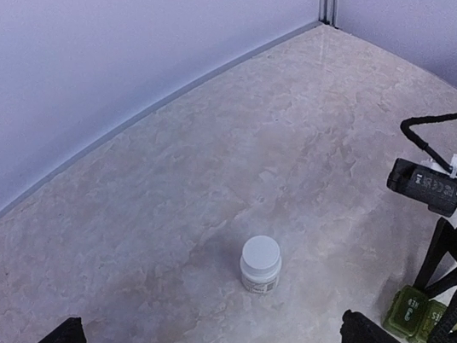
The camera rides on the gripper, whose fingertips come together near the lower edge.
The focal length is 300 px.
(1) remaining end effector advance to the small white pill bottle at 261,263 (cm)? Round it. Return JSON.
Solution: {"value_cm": 11}
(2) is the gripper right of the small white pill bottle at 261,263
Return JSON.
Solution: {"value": false}
